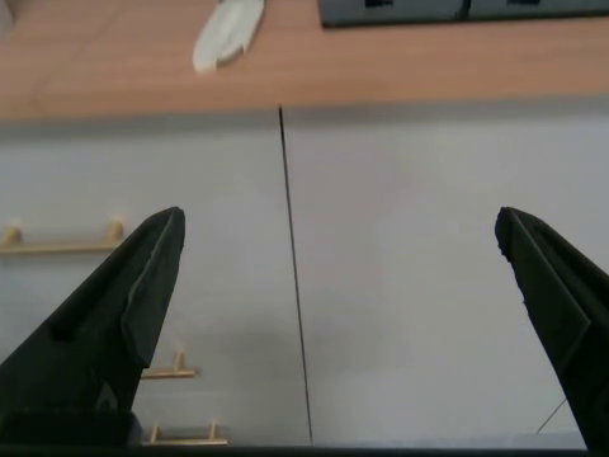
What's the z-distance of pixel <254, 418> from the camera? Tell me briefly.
It's 0.683m away.
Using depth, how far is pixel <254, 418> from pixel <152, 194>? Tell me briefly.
My estimate is 0.504m.
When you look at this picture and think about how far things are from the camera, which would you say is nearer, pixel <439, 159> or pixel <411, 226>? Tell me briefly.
Pixel <439, 159> is nearer.
